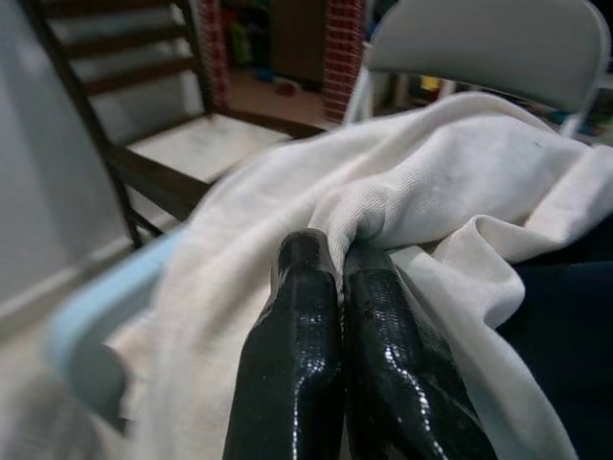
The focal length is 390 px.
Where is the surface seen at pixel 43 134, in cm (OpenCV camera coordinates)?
(-61.1, -21.9, 88.4)

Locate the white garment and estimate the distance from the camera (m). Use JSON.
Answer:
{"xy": [431, 172], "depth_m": 0.107}

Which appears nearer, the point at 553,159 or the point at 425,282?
the point at 425,282

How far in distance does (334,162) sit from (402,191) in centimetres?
4.7

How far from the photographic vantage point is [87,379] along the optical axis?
0.850 feet

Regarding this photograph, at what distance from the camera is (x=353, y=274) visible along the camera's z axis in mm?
75

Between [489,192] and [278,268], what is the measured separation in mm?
70

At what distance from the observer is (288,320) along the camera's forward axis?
0.062 m

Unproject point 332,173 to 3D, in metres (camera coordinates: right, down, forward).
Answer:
(0.008, -0.019, 0.134)

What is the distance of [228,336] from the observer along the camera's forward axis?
9.9 centimetres

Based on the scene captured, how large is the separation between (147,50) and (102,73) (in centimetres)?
13.6

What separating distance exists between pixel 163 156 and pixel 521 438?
87.9 cm

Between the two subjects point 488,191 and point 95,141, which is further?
point 95,141

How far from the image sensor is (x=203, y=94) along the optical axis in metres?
1.034

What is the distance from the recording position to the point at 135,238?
1.051 meters

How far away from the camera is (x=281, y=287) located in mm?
71

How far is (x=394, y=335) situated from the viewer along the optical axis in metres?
0.060

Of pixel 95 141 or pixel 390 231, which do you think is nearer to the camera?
pixel 390 231
